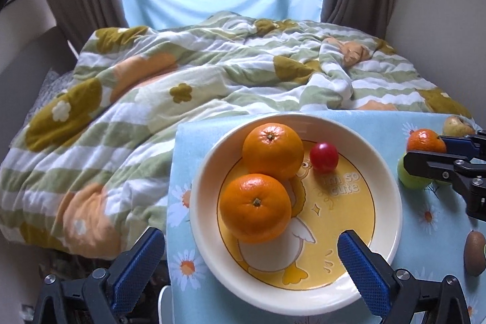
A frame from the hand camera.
Question: Two boxes are each made to snugly fit one item, the red cherry tomato at x=323, y=155 or the mandarin at x=254, y=202. Which box is made for the mandarin at x=254, y=202, the smaller box or the bigger box?
Answer: the bigger box

Question: Which one is the better candidate to be covered up by placing the other over it, the mandarin at x=254, y=202 or the red cherry tomato at x=323, y=155?
Answer: the red cherry tomato

Question: Could the gripper sweep through the whole right half of the photo and hit the red cherry tomato at x=323, y=155?
Answer: yes

